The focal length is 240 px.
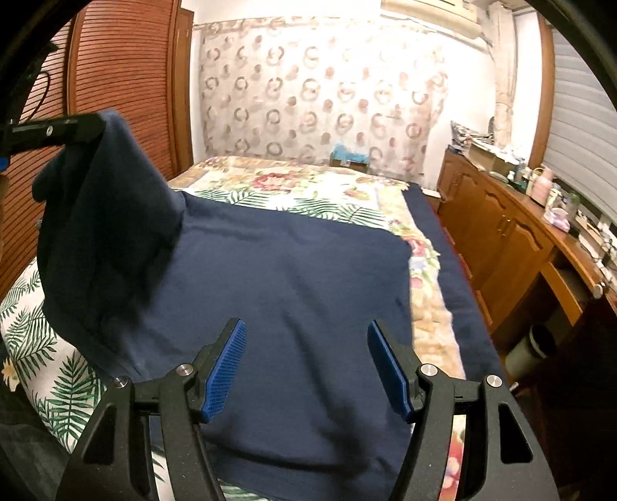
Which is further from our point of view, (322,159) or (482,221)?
(322,159)

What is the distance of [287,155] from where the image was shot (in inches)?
82.37

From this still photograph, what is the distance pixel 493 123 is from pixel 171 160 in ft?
7.92

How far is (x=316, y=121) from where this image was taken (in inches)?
73.62

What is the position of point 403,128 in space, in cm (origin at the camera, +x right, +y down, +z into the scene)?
(82.9, -118.6, 175.9)

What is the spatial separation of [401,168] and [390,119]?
1.551 feet

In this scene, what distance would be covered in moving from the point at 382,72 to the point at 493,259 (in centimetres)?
171.1

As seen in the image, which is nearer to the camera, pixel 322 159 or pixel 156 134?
pixel 156 134

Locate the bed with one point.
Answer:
(328, 189)

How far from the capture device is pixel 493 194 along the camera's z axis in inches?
46.05

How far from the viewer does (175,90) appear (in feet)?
3.11

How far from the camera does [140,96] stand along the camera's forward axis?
2.380 feet

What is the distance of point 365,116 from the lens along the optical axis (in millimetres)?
1776

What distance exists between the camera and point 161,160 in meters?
1.05

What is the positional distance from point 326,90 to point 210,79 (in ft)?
3.68

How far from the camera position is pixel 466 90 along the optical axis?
138.5 centimetres

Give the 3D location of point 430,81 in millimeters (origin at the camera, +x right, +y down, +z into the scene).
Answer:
(1044, -1569, 1437)

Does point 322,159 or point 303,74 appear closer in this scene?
point 303,74

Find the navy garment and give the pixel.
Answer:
[285,278]
